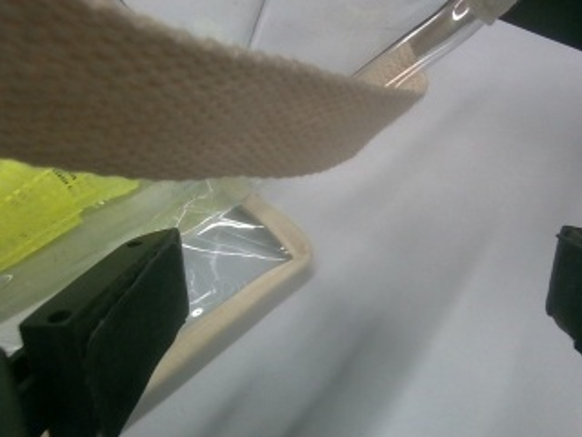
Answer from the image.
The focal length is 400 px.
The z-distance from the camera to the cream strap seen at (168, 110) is 5 cm.
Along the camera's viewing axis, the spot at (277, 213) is 19 cm out.
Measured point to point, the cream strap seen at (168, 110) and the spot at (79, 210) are 14 cm apart.
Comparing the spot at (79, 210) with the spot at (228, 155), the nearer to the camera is the spot at (228, 155).
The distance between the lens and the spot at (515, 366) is 16 cm.
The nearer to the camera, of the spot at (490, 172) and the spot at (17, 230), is the spot at (17, 230).
